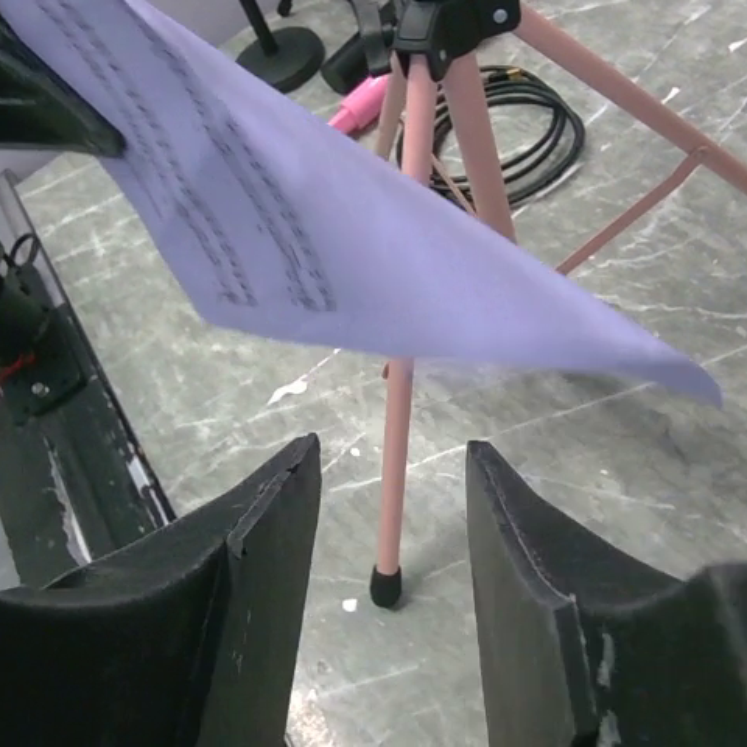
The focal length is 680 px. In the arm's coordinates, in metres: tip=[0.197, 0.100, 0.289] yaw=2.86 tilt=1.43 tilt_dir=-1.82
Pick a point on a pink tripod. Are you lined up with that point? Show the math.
Pink tripod: pixel (416, 140)
Spot straight below the gripper: (545, 659)
Gap right in the picture ≈ -0.012 m
Gap up in the picture ≈ 0.183 m
Picture right, in the arm's axes = (cos(yaw), sin(yaw)) = (cos(2.86), sin(2.86)) = (-0.961, 0.278)
Picture up, in the arm's axes = (-sin(yaw), cos(yaw)) = (-0.278, -0.961)
Move = gap right × picture right + gap up × picture up = -0.012 × (-0.961, 0.278) + 0.183 × (-0.278, -0.961) = (-0.039, -0.179) m
Goal = tip + move = (0.197, 0.100) + (-0.039, -0.179) = (0.158, -0.079) m
Length of the move = √((-0.039)² + (-0.179)²) = 0.183 m
Lined up (within 0.02 m)? 0.183 ≥ 0.02, so no
